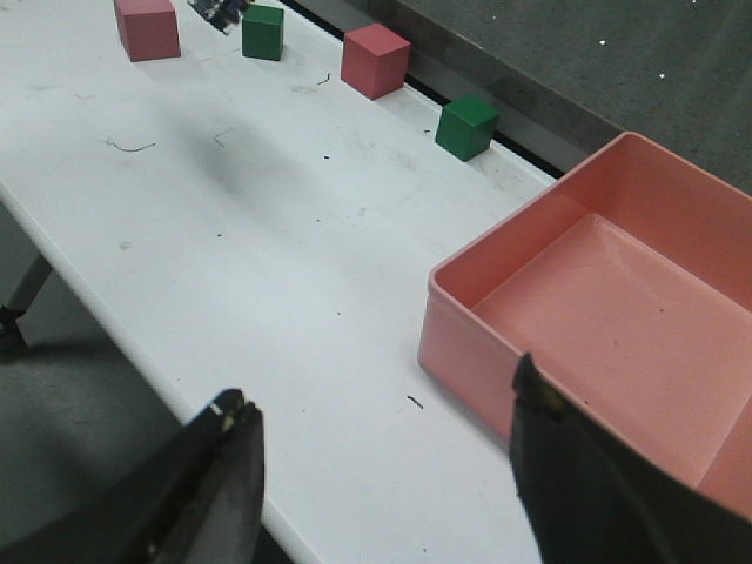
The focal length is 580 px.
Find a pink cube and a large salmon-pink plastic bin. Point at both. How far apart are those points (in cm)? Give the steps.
Pink cube: pixel (374, 58), depth ≈ 69.1 cm
Large salmon-pink plastic bin: pixel (617, 279), depth ≈ 57.1 cm
Offset in the image plane ≈ 35.3 cm
Depth offset = 69.1 - 57.1 = 12.0 cm
Distance = √(offset in the image plane² + depth offset²) = √(35.3² + 12.0²) = 37.3 cm
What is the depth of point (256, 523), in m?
0.11
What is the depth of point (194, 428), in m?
0.09
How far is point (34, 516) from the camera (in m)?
1.03
